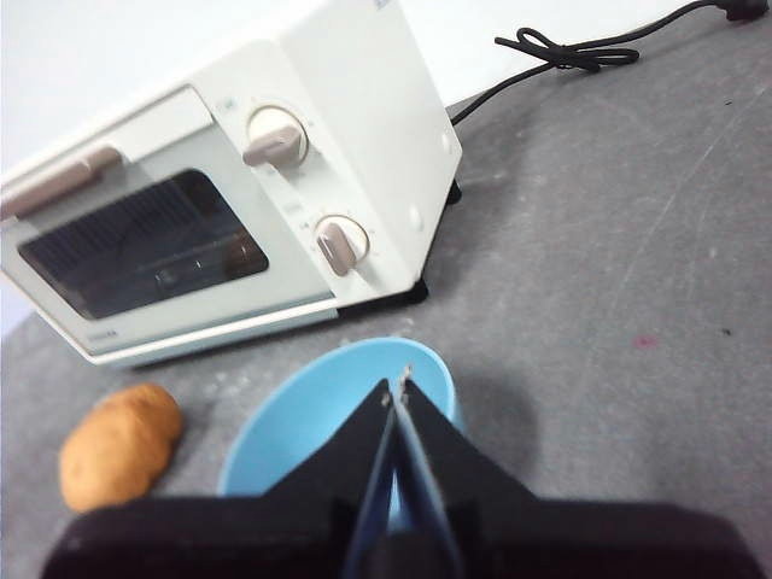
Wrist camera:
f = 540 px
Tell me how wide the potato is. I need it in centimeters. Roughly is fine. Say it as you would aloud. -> six centimetres
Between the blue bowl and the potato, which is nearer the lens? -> the blue bowl
